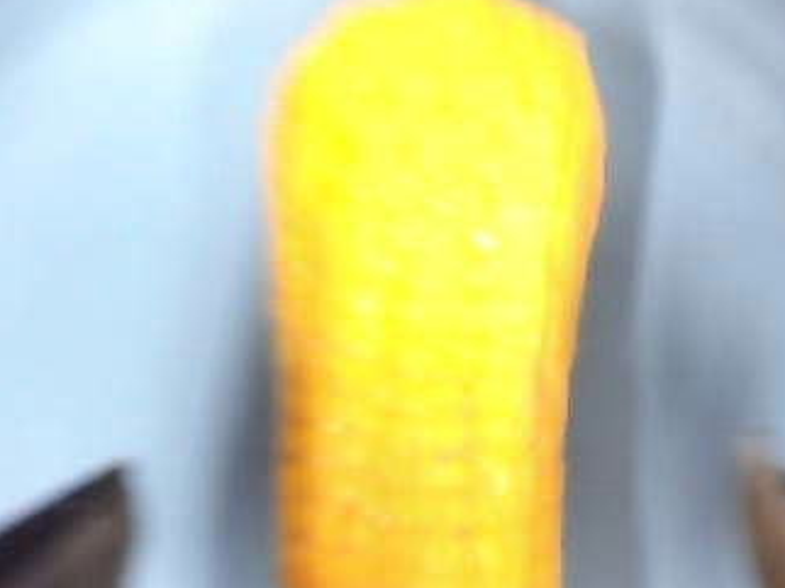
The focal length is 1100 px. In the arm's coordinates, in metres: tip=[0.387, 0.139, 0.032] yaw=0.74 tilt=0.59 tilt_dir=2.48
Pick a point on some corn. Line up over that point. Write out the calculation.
Corn: at (430, 503)
Where the gripper would land: (442, 489)
Error right in the picture ≈ 0.001 m
Error up in the picture ≈ -0.002 m
Picture right, in the arm's axes = (cos(yaw), sin(yaw)) = (cos(0.74), sin(0.74)) = (0.738, 0.674)
Picture up, in the arm's axes = (-sin(yaw), cos(yaw)) = (-0.674, 0.738)
Move = error right × picture right + error up × picture up = 0.001 × (0.738, 0.674) + (-0.002) × (-0.674, 0.738) = (0.002, -0.001) m
Target = tip + move = (0.387, 0.139) + (0.002, -0.001) = (0.389, 0.138) m
Distance to move = √(0.002² + (-0.001)²) = 0.002 m
Lined up already (within 0.02 m)? 0.002 < 0.02, so yes
